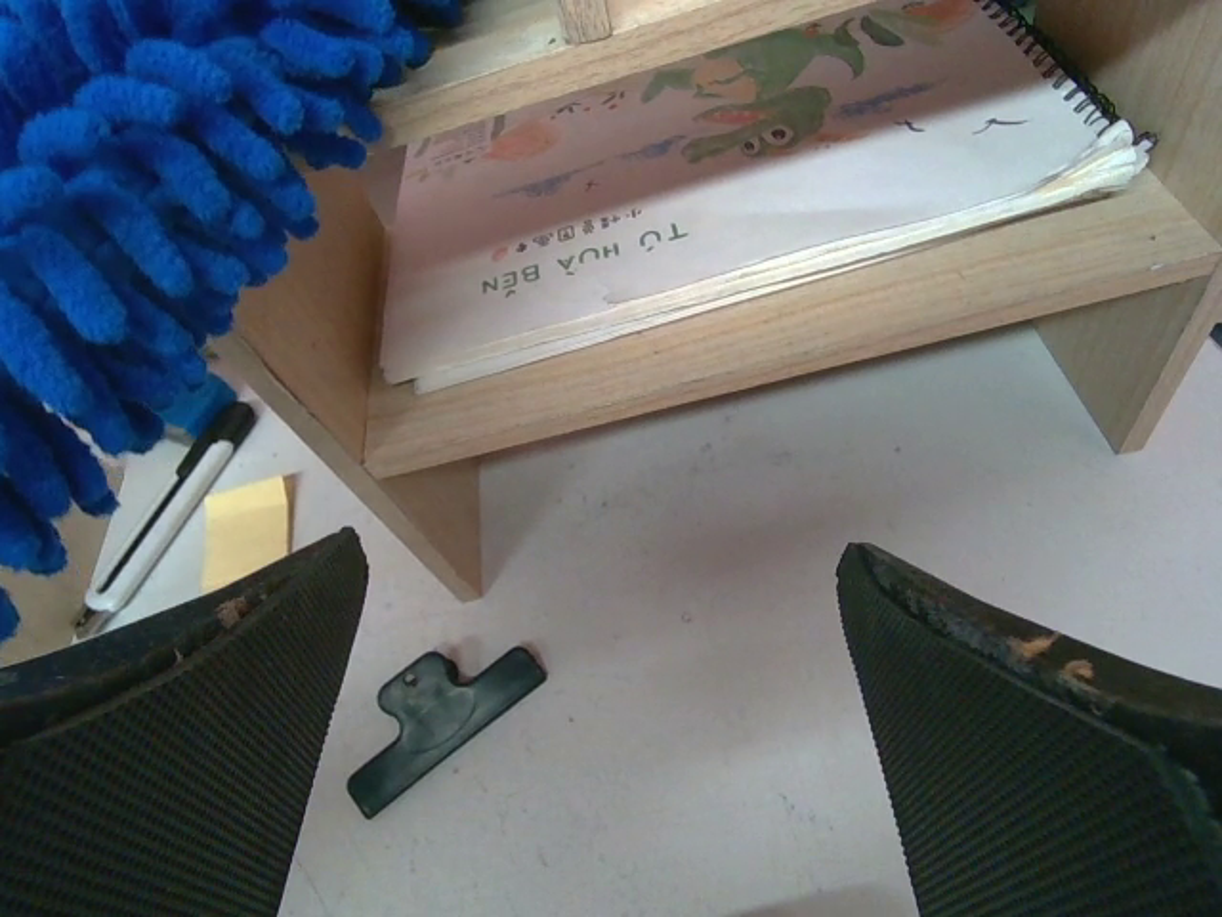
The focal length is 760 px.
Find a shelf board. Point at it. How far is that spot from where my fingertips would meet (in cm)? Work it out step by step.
Where the fingertips would meet: at (601, 555), depth ≈ 14.9 cm
Shelf board: at (1131, 243), depth ≈ 25.9 cm
Forward = object depth - fingertip depth = 25.9 - 14.9 = 11.0 cm
Right of the fingertips ≈ 18.2 cm
Down from the fingertips ≈ -9.4 cm
Straight-line distance = √(forward² + right² + down²) = √(11.0² + 18.2² + (-9.4)²) = 23.3 cm
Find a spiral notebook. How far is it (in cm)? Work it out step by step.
Location: (778, 161)
Opposite edges: (390, 278), (1070, 75)
Span in pixels = √((1070 - 390)² + (278 - 75)²) = 710 px
Real span ≈ 28.0 cm
Depth = focal length · real span / span in pixels = 760 · 28.0 / 710 = 30.0 cm
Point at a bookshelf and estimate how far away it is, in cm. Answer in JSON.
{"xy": [1114, 277], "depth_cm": 25.5}
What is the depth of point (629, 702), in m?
0.34
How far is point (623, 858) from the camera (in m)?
0.31
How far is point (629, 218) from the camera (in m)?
0.30
